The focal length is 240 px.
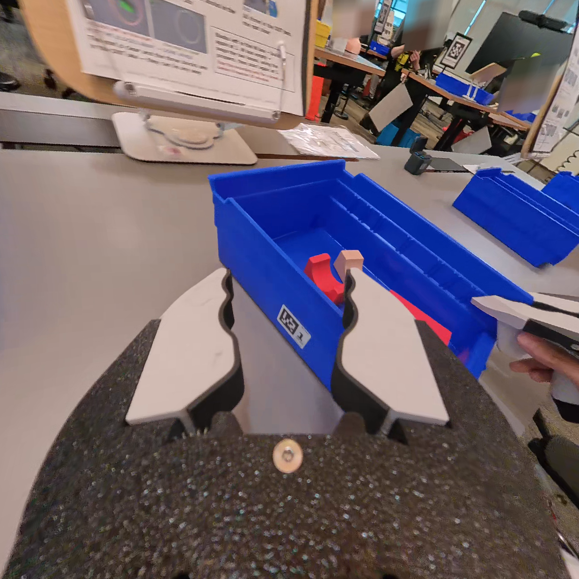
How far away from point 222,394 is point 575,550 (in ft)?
1.512

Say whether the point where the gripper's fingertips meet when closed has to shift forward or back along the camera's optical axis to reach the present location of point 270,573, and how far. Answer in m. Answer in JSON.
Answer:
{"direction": "back", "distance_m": 0.107}

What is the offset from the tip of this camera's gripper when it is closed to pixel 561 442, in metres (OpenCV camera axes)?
(0.370, 0.219, 0.187)

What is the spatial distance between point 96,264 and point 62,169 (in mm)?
180

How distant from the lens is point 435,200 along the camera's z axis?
69.2cm

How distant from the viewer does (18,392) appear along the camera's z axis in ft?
0.563

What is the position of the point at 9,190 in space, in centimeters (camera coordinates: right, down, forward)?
(-31.6, -11.2, 27.4)

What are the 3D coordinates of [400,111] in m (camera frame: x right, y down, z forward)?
(1.335, -2.142, 2.918)

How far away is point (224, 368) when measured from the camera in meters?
0.071

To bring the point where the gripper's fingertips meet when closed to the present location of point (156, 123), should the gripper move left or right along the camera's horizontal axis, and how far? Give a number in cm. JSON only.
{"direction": "left", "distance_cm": 24.6}

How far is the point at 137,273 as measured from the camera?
25.6 cm

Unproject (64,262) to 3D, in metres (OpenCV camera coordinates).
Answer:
(-0.223, -0.026, 0.240)

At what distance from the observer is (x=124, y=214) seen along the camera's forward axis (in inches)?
11.88

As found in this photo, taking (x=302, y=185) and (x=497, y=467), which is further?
(x=302, y=185)

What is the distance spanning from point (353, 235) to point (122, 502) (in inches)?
14.39

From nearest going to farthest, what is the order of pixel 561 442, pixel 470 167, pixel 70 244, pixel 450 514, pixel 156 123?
pixel 450 514, pixel 70 244, pixel 561 442, pixel 156 123, pixel 470 167

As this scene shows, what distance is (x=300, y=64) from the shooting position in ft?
1.234

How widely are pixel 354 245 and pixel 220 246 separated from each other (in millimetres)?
202

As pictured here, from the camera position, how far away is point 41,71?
6.240ft

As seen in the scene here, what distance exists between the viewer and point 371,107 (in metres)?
3.821

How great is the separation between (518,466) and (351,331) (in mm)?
48

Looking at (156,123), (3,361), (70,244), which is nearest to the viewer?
(3,361)

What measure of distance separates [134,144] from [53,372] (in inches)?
14.55

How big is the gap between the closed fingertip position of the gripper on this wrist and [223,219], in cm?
12.5

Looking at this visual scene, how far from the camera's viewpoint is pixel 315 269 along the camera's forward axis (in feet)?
0.953

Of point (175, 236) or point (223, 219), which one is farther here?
point (175, 236)

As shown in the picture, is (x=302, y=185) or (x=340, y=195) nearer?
(x=302, y=185)
